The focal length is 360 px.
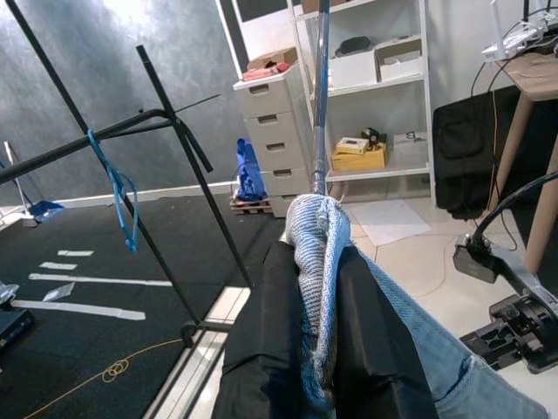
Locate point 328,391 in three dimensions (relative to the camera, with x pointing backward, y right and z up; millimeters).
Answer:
(-67, 9, -35)

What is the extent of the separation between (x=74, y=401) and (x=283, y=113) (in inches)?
52.00

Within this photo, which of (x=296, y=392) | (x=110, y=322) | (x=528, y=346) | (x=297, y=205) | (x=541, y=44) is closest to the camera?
(x=296, y=392)

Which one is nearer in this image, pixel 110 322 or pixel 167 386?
pixel 167 386

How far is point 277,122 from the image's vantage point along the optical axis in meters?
1.59

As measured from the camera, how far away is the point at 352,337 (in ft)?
0.22

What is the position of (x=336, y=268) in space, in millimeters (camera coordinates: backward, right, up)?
(-80, 13, -14)

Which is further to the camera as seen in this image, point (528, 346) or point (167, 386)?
point (167, 386)

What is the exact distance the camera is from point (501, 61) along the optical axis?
3.397 feet

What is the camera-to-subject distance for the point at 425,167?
155.9cm

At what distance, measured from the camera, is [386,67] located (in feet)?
4.71

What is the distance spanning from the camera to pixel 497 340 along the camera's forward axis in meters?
0.32

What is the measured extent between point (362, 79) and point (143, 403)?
4.726 feet

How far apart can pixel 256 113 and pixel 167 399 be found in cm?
116.0

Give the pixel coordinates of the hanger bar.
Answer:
(320, 105)

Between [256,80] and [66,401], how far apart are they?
1371 millimetres

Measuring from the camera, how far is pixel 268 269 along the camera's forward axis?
83mm

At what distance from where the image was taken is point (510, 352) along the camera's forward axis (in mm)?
320
